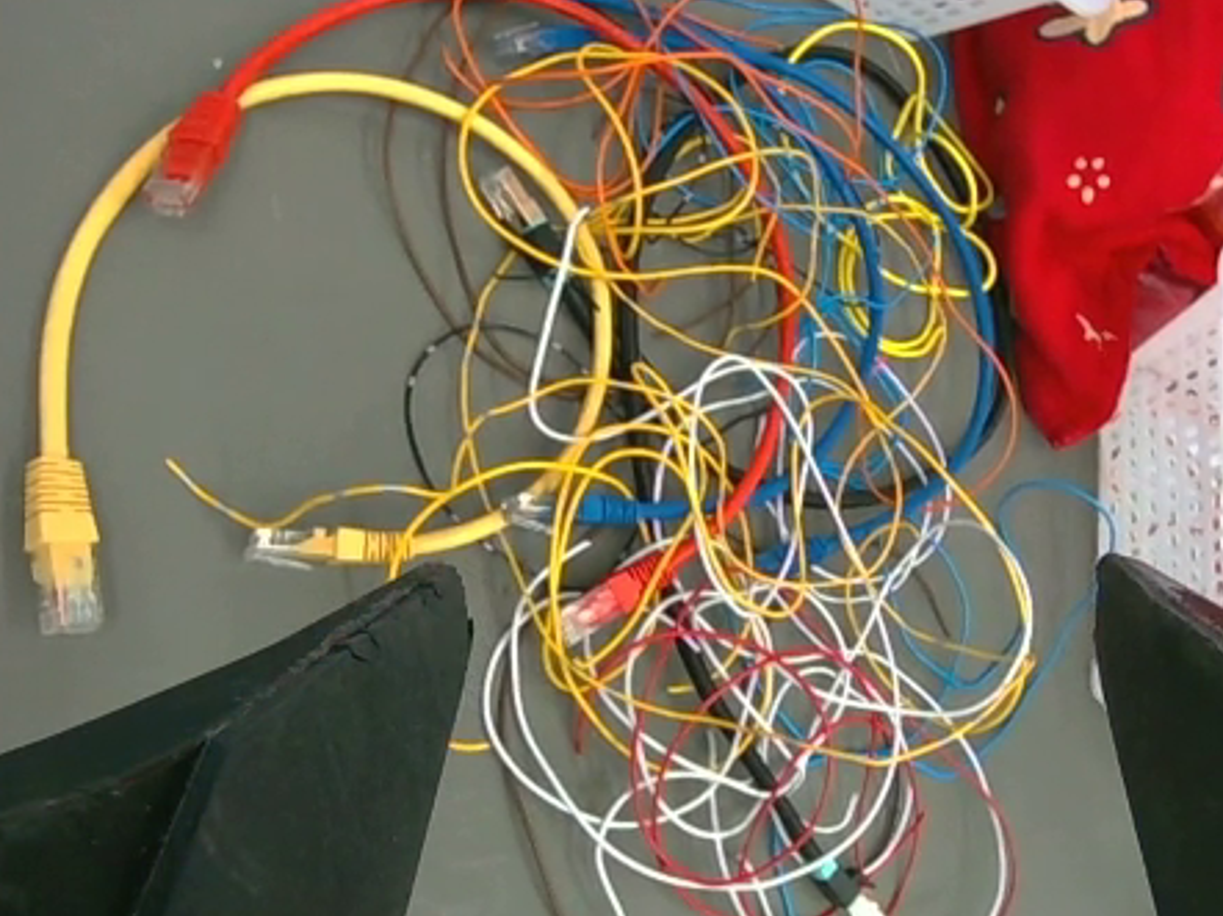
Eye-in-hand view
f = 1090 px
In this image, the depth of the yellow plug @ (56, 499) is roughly 26 centimeters.
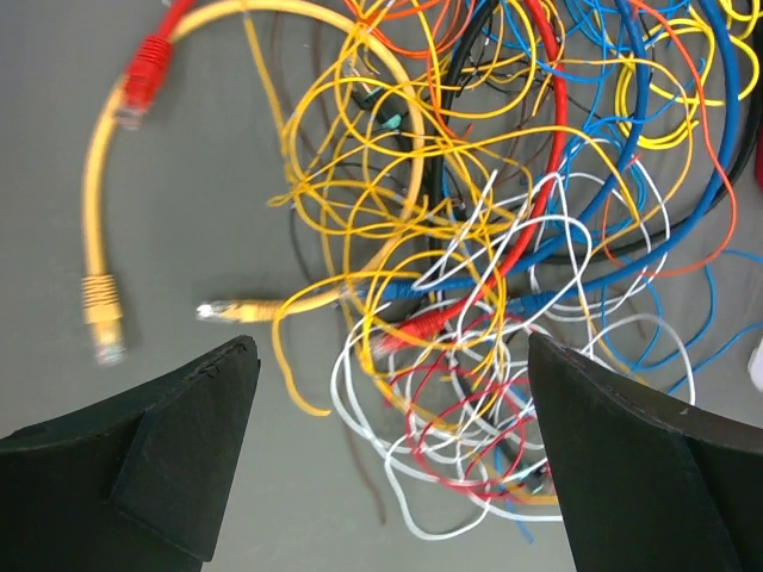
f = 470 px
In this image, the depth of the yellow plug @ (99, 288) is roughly 22 centimeters.
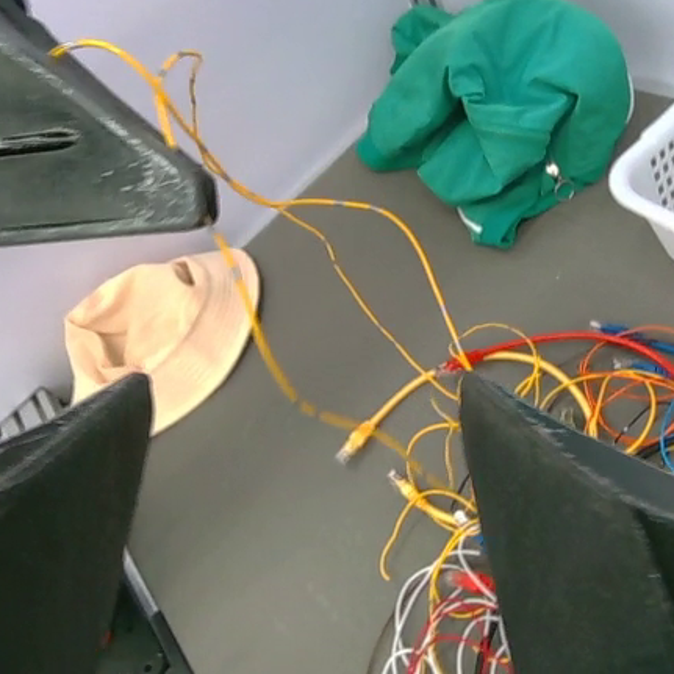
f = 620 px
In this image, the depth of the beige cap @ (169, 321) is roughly 68 centimeters.
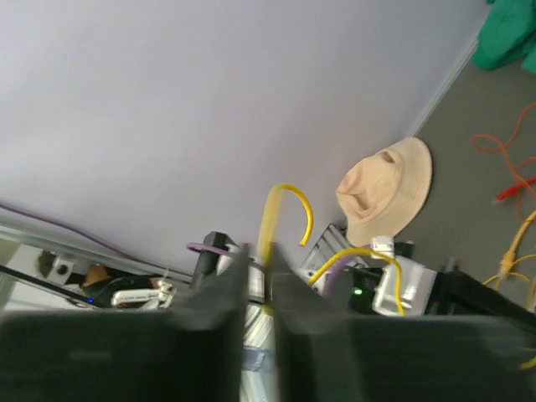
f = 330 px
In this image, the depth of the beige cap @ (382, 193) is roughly 74 centimeters.
